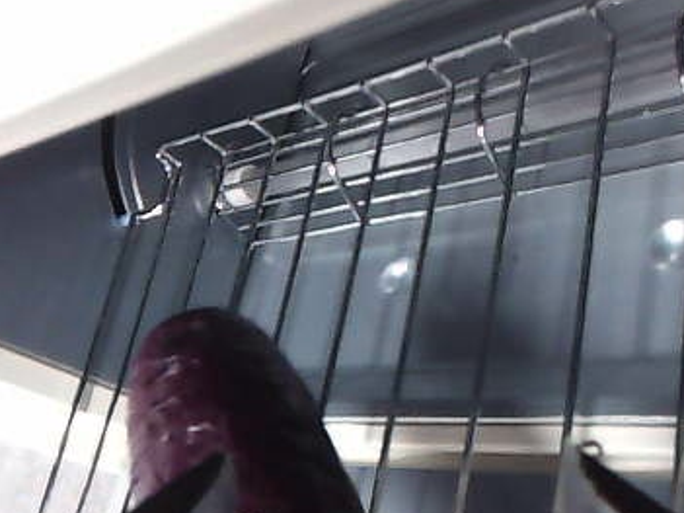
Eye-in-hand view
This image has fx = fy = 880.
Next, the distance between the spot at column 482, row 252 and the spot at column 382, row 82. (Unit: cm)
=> About 7.4 centimeters.
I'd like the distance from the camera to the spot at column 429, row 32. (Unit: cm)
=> About 30.4 centimeters.
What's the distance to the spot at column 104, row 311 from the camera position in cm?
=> About 30.5 centimeters.
